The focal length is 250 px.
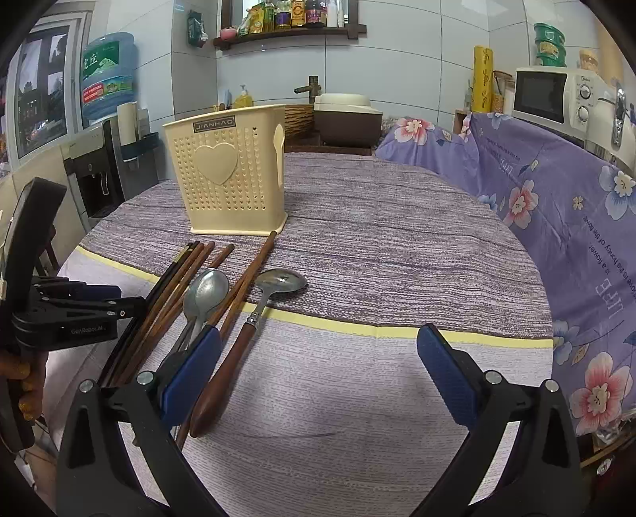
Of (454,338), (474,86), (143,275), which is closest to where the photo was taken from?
(454,338)

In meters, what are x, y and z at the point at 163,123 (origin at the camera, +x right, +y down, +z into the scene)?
(-0.678, -0.578, 0.788)

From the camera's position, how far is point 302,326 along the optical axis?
18.9 cm

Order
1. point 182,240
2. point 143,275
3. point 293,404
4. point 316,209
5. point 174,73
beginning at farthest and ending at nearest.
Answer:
point 174,73
point 316,209
point 182,240
point 143,275
point 293,404

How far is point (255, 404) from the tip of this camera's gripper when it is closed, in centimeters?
7.3

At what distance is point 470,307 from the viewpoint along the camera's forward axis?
192 millimetres

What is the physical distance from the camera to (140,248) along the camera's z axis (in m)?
0.28

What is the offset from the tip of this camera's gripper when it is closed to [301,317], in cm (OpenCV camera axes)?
(-1.5, 1.4, 6.8)

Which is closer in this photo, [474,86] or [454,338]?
[454,338]

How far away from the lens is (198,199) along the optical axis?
0.28 meters

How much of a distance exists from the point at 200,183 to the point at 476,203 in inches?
17.83

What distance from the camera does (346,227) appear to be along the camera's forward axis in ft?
1.02

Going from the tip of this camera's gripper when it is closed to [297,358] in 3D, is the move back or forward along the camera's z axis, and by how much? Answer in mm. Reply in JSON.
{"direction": "forward", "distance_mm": 36}

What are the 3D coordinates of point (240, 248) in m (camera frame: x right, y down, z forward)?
(-0.092, -0.009, 0.276)

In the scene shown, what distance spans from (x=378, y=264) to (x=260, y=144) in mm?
176

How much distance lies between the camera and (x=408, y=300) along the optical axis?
0.679ft

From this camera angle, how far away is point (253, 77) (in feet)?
3.25

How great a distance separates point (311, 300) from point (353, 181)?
0.31 metres

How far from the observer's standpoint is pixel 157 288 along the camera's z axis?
8.32 inches

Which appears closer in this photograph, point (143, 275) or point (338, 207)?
point (143, 275)

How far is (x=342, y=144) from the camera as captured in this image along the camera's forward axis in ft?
2.49

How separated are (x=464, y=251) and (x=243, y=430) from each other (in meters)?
0.29

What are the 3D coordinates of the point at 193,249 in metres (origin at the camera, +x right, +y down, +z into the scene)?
(-0.151, -0.008, 0.267)

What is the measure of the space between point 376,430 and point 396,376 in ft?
0.14

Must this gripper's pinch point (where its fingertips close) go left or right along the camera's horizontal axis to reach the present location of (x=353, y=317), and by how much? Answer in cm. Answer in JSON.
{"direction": "right", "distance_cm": 2.7}

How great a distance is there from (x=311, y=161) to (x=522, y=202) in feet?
2.01

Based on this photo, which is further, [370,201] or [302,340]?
[370,201]
